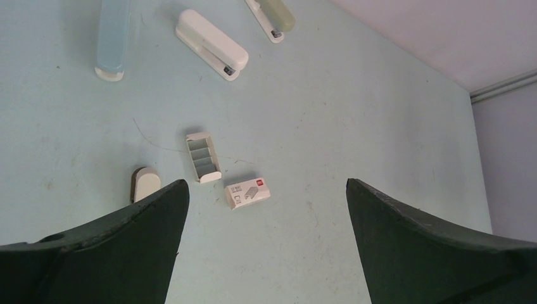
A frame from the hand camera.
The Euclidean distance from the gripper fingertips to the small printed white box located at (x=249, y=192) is 21.0 cm.
